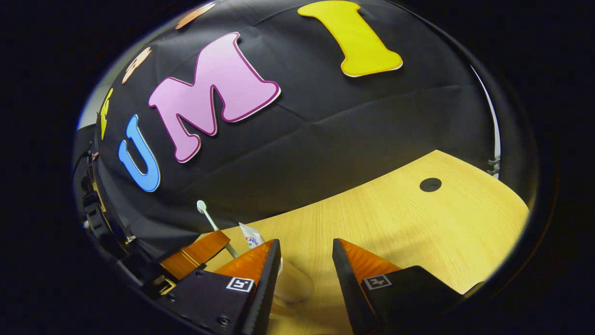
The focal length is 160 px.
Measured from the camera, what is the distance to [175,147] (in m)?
0.36

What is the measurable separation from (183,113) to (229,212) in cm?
40.7

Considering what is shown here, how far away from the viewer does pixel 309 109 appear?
0.33 m

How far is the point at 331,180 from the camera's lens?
1.420ft

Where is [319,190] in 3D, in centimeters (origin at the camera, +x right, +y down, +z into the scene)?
(6.4, 7.7, 45.3)

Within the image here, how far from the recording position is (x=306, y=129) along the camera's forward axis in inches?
14.07

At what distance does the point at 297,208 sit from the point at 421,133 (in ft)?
1.55

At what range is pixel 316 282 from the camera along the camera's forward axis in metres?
0.20

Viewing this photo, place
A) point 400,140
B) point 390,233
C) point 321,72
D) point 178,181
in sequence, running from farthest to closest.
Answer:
point 178,181
point 400,140
point 321,72
point 390,233

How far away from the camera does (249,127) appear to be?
1.156 ft

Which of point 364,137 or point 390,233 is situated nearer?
point 390,233

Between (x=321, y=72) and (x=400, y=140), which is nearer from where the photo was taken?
(x=321, y=72)

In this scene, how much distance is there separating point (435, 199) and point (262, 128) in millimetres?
428

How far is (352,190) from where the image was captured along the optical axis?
439mm

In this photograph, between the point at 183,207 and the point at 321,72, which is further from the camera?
the point at 183,207

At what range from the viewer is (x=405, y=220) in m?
0.23

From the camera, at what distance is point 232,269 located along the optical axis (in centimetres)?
8.2

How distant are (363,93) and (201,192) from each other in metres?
0.58

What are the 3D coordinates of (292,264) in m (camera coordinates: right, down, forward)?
(-0.012, 0.233, 0.273)

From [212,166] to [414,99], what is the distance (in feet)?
1.99

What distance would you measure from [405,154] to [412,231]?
274 mm

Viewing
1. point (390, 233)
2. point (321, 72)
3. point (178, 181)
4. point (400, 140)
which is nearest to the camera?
point (390, 233)

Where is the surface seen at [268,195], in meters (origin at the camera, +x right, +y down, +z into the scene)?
(-0.089, 0.095, 0.465)
